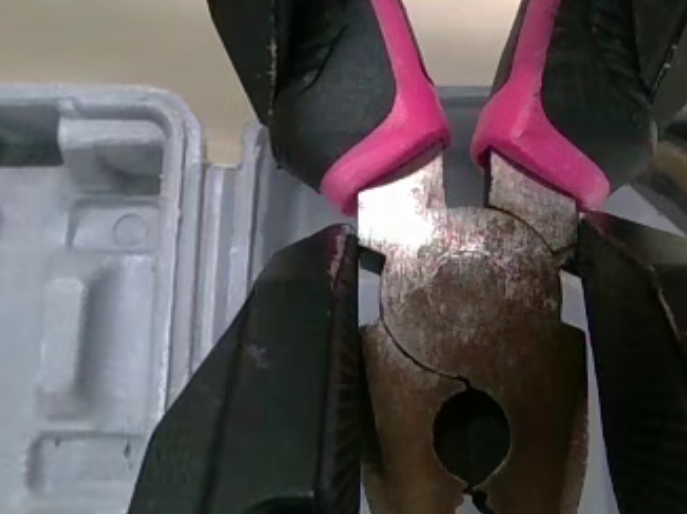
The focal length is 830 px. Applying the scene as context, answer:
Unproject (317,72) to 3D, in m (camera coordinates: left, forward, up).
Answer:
(0.003, 0.097, 0.022)

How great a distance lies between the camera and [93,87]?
186mm

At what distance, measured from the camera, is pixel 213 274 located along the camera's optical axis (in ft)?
0.589

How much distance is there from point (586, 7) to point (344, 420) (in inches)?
2.40

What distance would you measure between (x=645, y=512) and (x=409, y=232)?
0.124 feet

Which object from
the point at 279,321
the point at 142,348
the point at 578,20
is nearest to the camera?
the point at 279,321

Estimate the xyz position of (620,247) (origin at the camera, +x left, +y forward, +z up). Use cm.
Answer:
(-2.8, 8.1, 0.1)

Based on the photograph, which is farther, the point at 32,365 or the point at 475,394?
the point at 32,365

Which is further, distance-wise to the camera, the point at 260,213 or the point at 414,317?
the point at 260,213

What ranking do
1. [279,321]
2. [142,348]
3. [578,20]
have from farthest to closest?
[142,348], [578,20], [279,321]

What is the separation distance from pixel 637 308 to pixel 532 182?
2.4 cm

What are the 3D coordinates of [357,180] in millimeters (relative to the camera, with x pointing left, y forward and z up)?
(-2, 95, 9)

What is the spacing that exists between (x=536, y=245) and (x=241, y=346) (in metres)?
0.038

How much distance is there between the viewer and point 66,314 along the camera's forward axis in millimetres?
186

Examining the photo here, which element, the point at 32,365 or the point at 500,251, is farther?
the point at 32,365

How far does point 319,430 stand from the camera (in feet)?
0.212

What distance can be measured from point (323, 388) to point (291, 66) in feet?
0.151

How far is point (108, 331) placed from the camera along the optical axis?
0.185 m

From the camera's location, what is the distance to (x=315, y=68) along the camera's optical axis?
98 mm

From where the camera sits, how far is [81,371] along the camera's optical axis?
18.3 centimetres

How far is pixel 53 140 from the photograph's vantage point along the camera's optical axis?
19.5 cm

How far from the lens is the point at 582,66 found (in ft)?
0.313

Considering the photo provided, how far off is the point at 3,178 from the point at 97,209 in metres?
0.026
